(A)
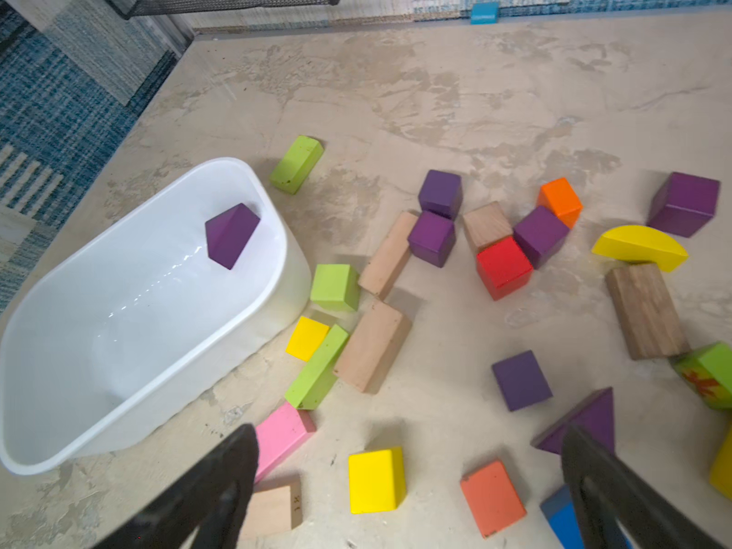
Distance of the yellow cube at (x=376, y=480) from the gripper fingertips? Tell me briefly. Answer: 12.4 cm away.
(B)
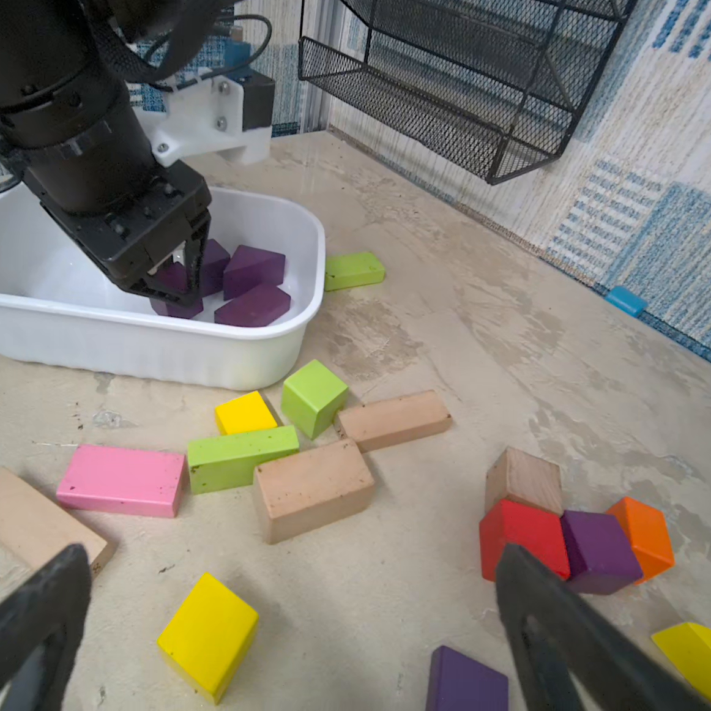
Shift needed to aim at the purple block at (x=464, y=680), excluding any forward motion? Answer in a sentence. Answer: Jog 7.2 cm right and 11.3 cm down.
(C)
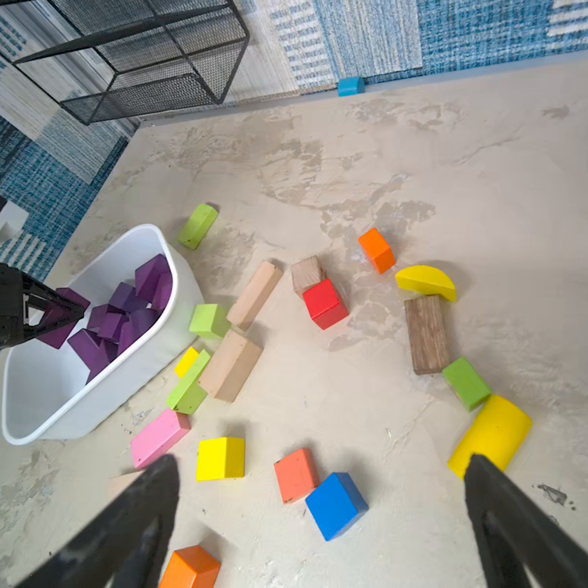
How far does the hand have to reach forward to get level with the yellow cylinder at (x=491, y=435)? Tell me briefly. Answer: 9.5 cm or so.
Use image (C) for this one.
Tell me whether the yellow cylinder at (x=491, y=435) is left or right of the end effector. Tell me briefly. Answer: Right.
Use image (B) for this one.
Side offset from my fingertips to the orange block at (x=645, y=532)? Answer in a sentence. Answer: It's 18.4 cm right.
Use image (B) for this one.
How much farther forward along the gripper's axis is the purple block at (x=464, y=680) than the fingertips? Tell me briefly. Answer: Looks like 3.6 cm.
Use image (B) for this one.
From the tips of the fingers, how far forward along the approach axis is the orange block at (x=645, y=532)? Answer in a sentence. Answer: The orange block at (x=645, y=532) is 9.2 cm ahead.
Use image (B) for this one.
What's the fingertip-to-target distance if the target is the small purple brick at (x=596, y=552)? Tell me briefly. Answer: Around 19.5 cm to the small purple brick at (x=596, y=552).
